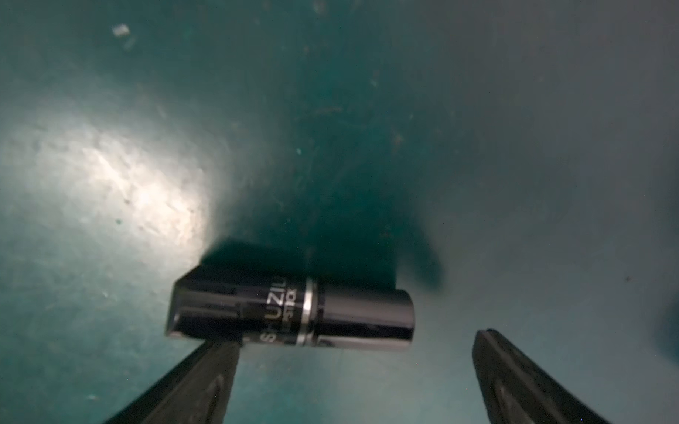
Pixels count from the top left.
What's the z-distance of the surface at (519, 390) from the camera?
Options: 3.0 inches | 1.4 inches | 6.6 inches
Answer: 3.0 inches
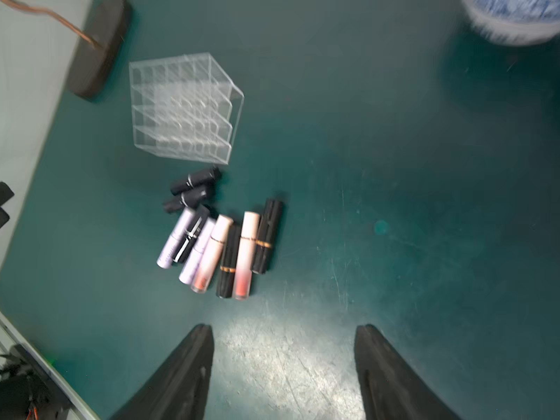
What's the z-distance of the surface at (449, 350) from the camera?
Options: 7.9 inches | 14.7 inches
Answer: 7.9 inches
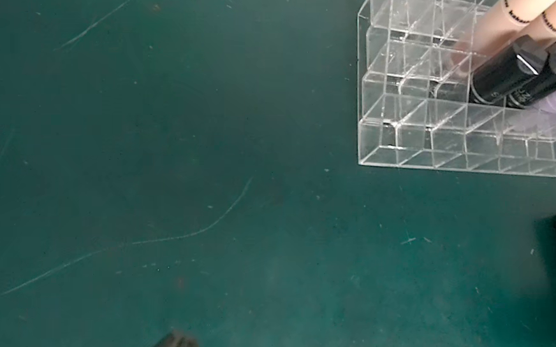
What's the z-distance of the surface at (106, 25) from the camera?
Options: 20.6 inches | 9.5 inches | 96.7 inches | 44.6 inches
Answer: 9.5 inches
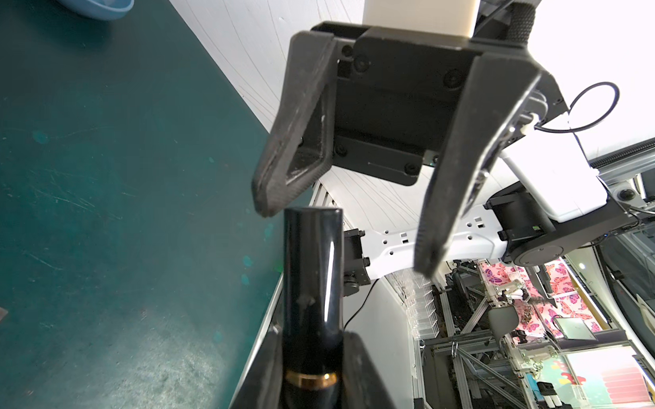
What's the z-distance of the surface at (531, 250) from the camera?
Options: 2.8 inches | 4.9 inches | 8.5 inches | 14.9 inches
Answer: 14.9 inches
